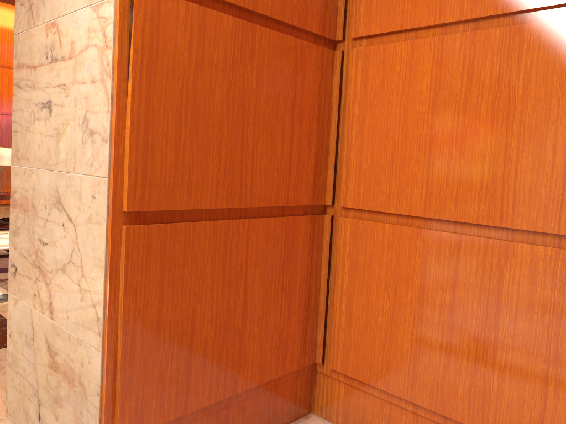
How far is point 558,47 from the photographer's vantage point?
1.71 m

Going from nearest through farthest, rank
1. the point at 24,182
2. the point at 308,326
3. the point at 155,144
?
the point at 155,144 < the point at 24,182 < the point at 308,326

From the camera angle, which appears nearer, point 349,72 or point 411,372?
point 411,372

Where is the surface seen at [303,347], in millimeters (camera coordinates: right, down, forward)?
(101, 757, 2389)

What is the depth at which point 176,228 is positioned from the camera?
1794 mm

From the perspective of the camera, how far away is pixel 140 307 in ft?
5.62

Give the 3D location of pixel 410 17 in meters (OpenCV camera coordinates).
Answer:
(0.55, -0.75, 2.10)

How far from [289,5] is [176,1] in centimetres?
59

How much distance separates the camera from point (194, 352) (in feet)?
6.24

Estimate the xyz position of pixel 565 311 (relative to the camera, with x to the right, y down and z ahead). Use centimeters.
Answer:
(98, 41, 170)

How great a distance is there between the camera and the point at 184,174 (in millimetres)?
1801

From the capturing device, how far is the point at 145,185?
1.69 m

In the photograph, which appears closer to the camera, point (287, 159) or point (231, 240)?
point (231, 240)

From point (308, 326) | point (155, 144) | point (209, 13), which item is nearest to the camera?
point (155, 144)

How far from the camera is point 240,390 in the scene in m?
2.10

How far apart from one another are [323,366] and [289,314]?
387mm

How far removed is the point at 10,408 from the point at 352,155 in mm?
1992

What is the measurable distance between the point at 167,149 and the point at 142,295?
520 mm

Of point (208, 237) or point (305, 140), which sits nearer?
point (208, 237)

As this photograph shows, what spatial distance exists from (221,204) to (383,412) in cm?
122

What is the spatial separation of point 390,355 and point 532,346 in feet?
2.00

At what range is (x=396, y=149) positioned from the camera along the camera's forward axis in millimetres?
2151

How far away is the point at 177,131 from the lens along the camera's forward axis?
1762 millimetres
